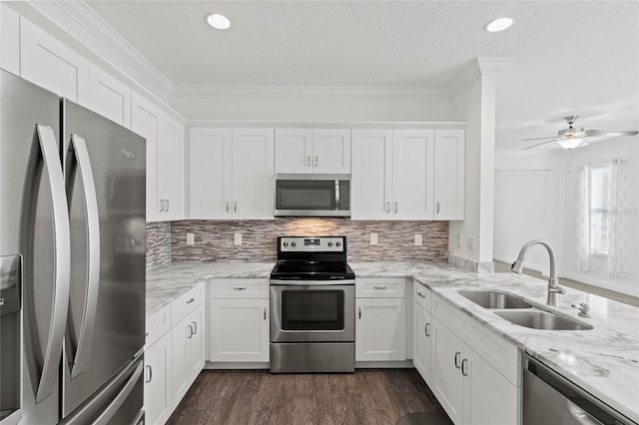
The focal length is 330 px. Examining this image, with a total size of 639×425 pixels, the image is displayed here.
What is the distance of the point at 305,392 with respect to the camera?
258 cm

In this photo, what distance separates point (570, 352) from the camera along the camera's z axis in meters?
1.26

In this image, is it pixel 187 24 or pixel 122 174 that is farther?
pixel 187 24

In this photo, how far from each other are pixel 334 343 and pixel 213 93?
2.71 metres

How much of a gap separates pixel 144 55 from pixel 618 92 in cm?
464

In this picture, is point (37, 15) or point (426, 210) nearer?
point (37, 15)

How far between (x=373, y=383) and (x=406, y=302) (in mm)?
722

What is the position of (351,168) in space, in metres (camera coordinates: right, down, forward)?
(0.31, -0.43, 3.16)

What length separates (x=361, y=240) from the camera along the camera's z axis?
3471 mm

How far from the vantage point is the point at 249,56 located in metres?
2.63

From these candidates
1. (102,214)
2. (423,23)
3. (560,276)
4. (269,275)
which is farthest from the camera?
(560,276)

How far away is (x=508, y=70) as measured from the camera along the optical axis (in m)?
2.89

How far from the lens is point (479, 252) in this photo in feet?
9.23

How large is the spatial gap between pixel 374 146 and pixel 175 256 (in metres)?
2.35

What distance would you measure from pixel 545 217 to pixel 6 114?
26.7ft

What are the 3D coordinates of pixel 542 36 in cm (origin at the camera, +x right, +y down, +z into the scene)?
(157, -124, 231)

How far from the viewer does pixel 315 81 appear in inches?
123

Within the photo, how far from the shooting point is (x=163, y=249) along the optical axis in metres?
3.28

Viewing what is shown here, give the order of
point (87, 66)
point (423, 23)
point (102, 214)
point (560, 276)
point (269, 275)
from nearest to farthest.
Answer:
point (102, 214), point (87, 66), point (423, 23), point (269, 275), point (560, 276)

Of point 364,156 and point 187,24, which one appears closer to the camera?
point 187,24

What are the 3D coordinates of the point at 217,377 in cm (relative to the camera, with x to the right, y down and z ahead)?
(-88, 142, 282)

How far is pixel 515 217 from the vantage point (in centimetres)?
717

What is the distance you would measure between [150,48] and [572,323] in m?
3.27
